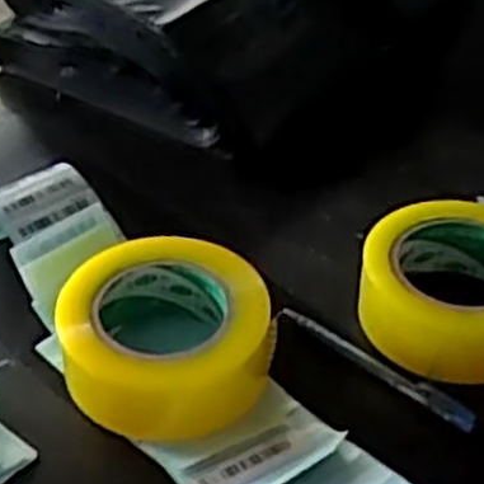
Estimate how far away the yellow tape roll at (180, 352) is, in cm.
56.8
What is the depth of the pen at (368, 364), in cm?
56.4
